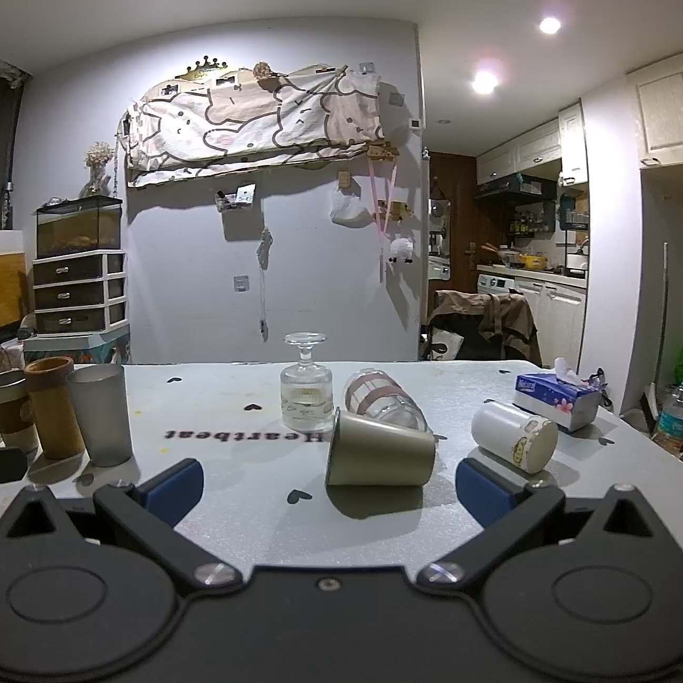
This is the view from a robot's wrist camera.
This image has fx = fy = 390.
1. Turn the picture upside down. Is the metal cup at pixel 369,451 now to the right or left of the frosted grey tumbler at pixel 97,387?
Left.
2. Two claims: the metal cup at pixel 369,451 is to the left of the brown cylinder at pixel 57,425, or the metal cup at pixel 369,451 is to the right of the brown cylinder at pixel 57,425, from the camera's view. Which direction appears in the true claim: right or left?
Right.
